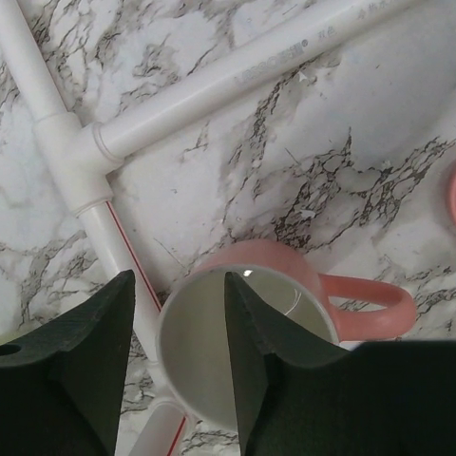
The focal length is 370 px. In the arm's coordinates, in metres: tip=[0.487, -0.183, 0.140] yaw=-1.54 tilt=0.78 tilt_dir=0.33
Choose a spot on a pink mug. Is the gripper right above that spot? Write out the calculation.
Pink mug: at (191, 334)
Spot straight below the gripper: (194, 268)
Error right in the image ≈ -0.005 m
Error up in the image ≈ -0.038 m
Image right, in the arm's axes = (cos(yaw), sin(yaw)) = (cos(-1.54), sin(-1.54)) = (0.031, -1.000)
Image up, in the arm's axes = (-sin(yaw), cos(yaw)) = (1.000, 0.031)
Move = error right × image right + error up × image up = -0.005 × (0.031, -1.000) + (-0.038) × (1.000, 0.031) = (-0.038, 0.004) m
Target = tip + move = (0.487, -0.183) + (-0.038, 0.004) = (0.449, -0.179) m
Length of the move = √((-0.038)² + 0.004²) = 0.038 m
Lined up (within 0.02 m)? 0.038 ≥ 0.02, so no
